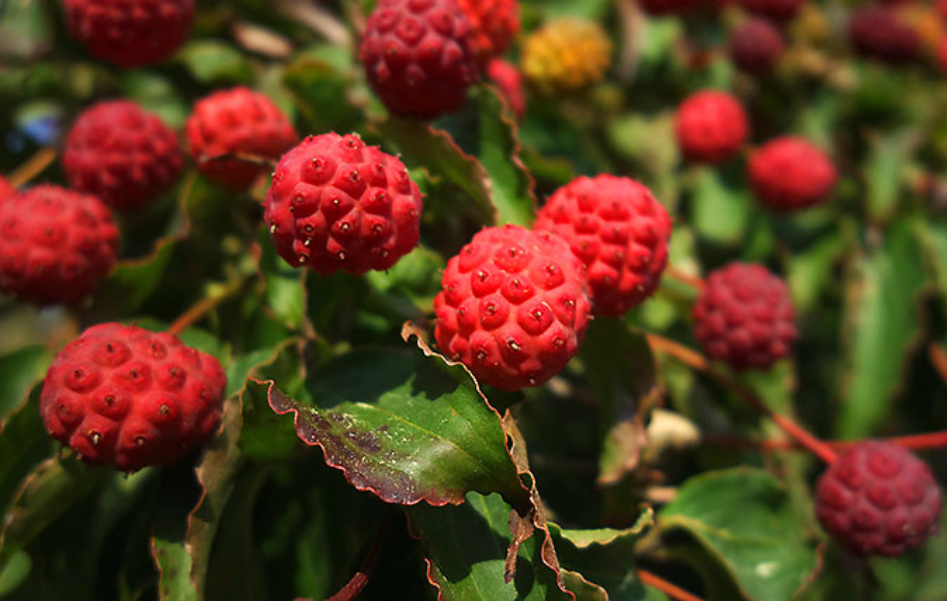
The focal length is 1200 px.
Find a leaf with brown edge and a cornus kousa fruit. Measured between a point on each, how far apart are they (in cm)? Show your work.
Leaf with brown edge: pixel (405, 427), depth ≈ 16.0 cm
Cornus kousa fruit: pixel (131, 396), depth ≈ 15.5 cm
Offset across the image ≈ 3.6 cm
Depth offset = 16.0 - 15.5 = 0.5 cm
Distance = √(offset across the image² + depth offset²) = √(3.6² + 0.5²) = 3.6 cm
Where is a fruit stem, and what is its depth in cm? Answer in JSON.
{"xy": [743, 395], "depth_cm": 21.0}
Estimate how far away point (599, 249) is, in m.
0.169
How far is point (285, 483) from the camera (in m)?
0.194
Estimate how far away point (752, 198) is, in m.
0.269
